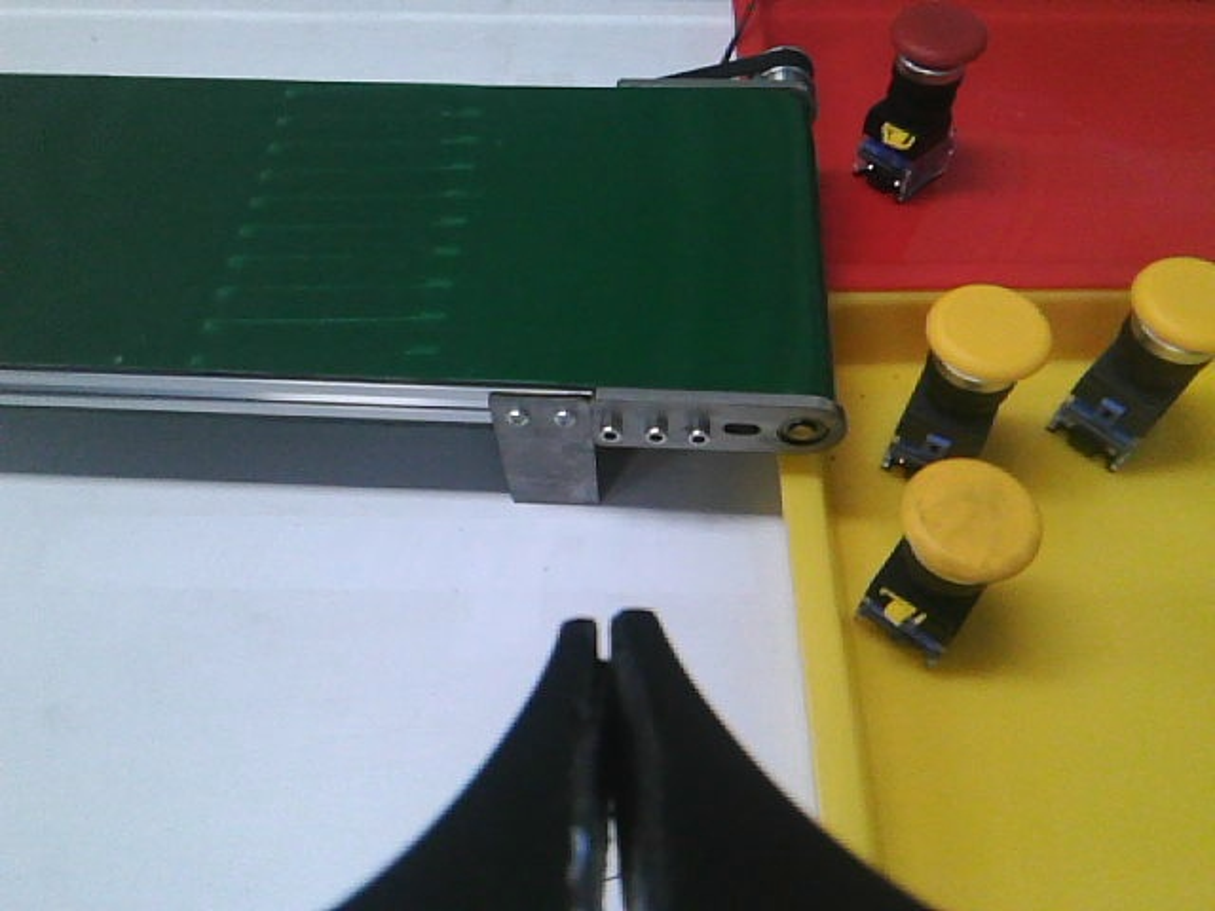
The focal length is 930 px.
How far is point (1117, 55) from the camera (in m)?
0.481
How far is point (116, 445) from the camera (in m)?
0.378
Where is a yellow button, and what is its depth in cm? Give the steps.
Location: (972, 522)
Endpoints: (902, 520), (1039, 520)
Apparent span = 1039 - 902 = 137 px
Actual span: about 3.7 cm
Depth = focal length * actual span / apparent span = 930 * 3.7 / 137 = 25.1 cm
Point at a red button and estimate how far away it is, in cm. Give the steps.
Location: (938, 37)
Endpoints: (893, 35), (986, 35)
Apparent span = 986 - 893 = 93 px
Actual span: about 3.6 cm
Depth = focal length * actual span / apparent span = 930 * 3.6 / 93 = 36.0 cm
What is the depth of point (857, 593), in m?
0.332
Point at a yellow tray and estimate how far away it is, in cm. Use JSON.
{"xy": [1022, 773], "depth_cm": 29.6}
